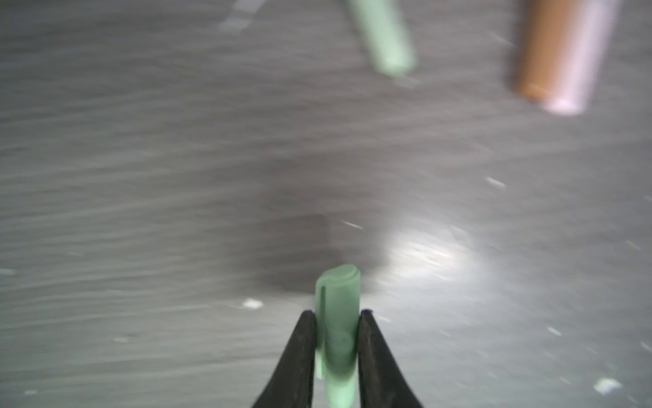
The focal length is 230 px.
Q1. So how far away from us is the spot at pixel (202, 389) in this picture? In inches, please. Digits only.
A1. 4.9

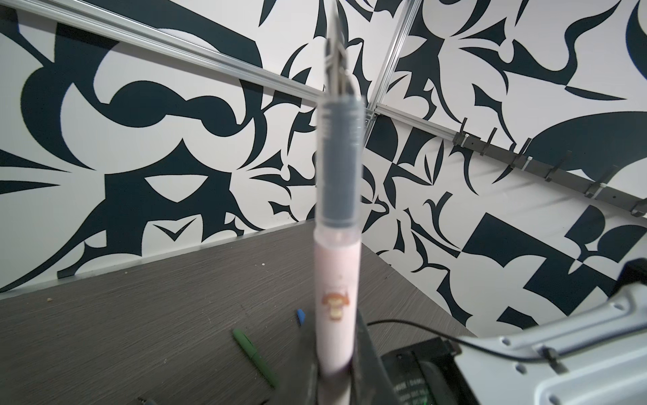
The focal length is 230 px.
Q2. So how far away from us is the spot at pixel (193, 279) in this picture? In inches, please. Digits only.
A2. 19.0

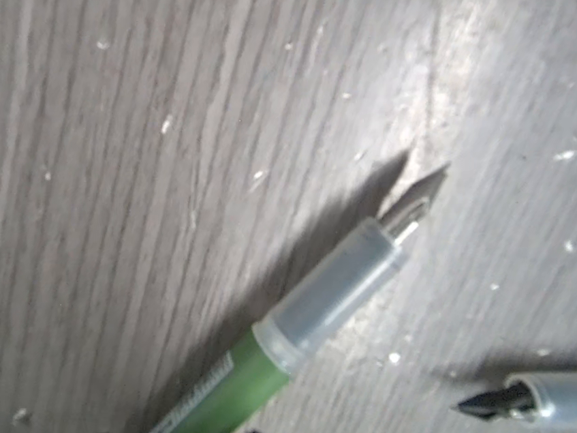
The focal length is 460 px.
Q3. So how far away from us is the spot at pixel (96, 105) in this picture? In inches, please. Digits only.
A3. 3.0

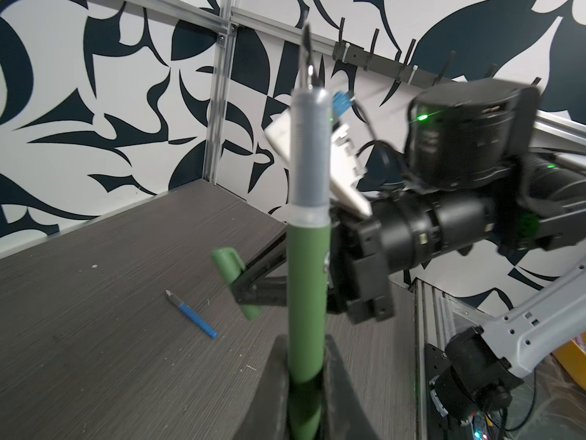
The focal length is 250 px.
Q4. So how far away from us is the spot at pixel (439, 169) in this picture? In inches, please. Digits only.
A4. 6.2

